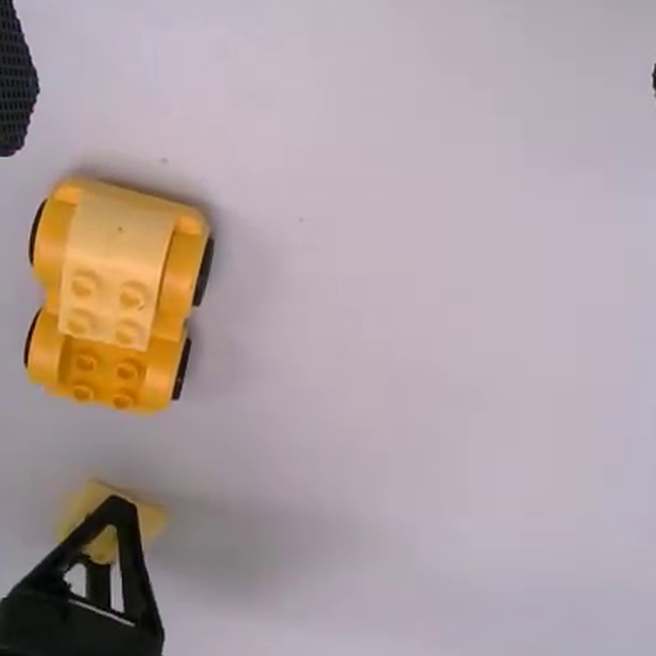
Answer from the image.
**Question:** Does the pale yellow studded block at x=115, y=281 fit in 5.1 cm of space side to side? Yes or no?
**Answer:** yes

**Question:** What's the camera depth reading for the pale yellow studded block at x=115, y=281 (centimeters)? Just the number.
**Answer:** 21.9

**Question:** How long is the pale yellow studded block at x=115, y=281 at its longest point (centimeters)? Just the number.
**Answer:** 5.3

